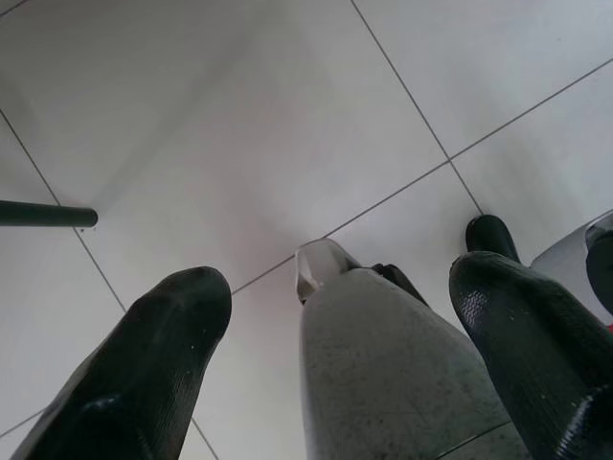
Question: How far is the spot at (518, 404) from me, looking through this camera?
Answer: approx. 3.0 in

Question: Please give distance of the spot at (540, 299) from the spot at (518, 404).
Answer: approx. 0.9 in

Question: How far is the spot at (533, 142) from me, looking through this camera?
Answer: approx. 24.1 in

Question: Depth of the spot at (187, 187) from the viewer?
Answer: approx. 23.9 in

